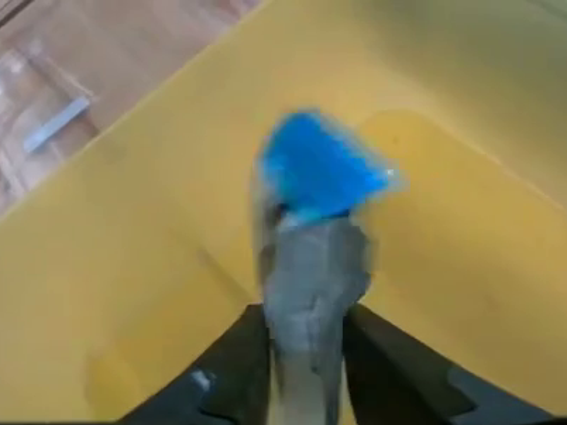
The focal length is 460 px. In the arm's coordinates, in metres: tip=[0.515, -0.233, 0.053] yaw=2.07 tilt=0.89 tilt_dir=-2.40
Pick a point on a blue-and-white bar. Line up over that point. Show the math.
Blue-and-white bar: at (309, 268)
Spot straight below the gripper: (315, 329)
Error right in the image ≈ 0.004 m
Error up in the image ≈ 0.005 m
Image right, in the arm's axes = (cos(yaw), sin(yaw)) = (cos(2.07), sin(2.07)) = (-0.479, 0.878)
Image up, in the arm's axes = (-sin(yaw), cos(yaw)) = (-0.878, -0.479)
Move = error right · image right + error up · image up = 0.004 · (-0.479, 0.878) + 0.005 · (-0.878, -0.479) = (-0.006, 0.001) m
Target = tip + move = (0.515, -0.233) + (-0.006, 0.001) = (0.509, -0.232) m
Length of the move = √((-0.006)² + 0.001²) = 0.006 m
Lined up to begin with (within 0.02 m)? 0.006 < 0.02, so yes
